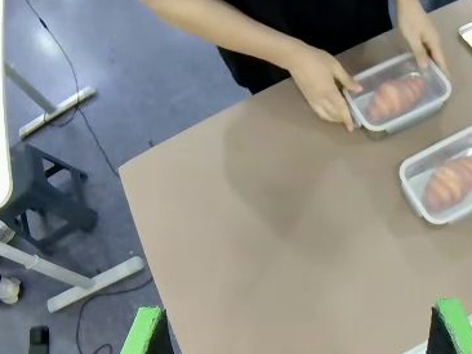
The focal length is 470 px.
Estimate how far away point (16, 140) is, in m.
2.225
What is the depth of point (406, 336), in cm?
74.3
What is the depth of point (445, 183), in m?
0.795
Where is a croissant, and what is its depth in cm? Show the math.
Position in the image: (395, 98)
Edge pixels: (388, 81), (404, 113)
Apparent span = √((404 - 388)² + (113 - 81)²) = 36 px
Real span ≈ 6.8 cm
Distance from the camera = focal length × real span / apparent span = 470 × 6.8 / 36 = 88.8 cm
